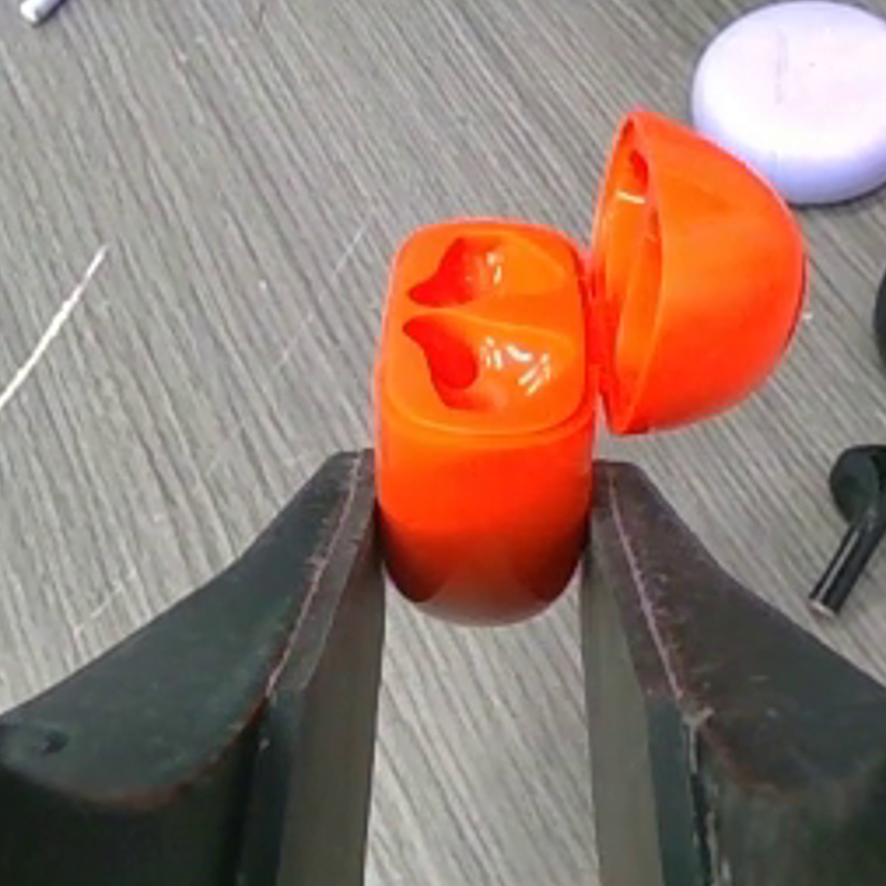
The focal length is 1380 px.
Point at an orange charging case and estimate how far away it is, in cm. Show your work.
Position in the image: (516, 334)
Edges: (382, 524), (730, 159)
Size in the image = sqrt((730 - 382)^2 + (524 - 159)^2) = 504 px
Actual size ≈ 4.5 cm
Depth = focal length * actual size / size in the image = 1380 * 4.5 / 504 = 12.3 cm
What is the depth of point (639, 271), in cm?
12.0
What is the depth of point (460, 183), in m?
0.306
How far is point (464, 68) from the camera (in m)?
0.326
